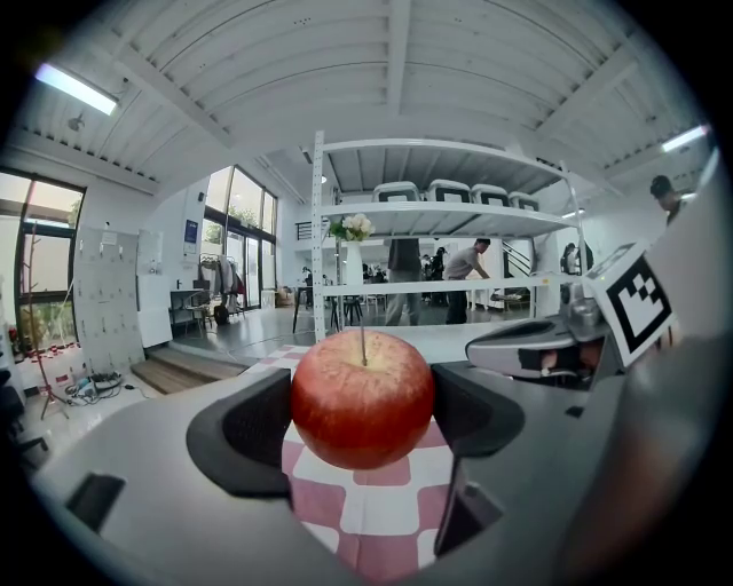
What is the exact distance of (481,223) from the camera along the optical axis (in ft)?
3.475

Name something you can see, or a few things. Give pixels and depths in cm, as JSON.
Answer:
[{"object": "apple", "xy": [363, 398], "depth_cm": 6.1}]

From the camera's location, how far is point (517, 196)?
37.47 inches

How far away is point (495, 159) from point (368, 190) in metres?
1.049

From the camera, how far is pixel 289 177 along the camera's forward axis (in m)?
5.049

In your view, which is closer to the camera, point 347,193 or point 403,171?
point 403,171

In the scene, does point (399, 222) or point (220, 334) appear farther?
point (220, 334)

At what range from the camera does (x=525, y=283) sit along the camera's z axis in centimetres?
82.5

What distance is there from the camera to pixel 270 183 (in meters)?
4.870

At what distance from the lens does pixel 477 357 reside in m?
0.157

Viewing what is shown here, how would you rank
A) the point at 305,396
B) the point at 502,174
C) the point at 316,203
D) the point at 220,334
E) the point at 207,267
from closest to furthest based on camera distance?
the point at 305,396 < the point at 316,203 < the point at 502,174 < the point at 220,334 < the point at 207,267

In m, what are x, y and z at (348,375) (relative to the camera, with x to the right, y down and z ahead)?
(-0.007, 0.035, 0.065)

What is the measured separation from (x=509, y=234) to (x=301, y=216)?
6.850 metres

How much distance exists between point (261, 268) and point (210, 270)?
2.158m

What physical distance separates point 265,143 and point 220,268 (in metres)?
2.770

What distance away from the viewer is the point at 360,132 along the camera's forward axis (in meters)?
1.457

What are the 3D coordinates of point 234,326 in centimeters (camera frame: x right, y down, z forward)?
(-253.2, 72.3, 282.0)

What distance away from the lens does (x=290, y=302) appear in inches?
204.63
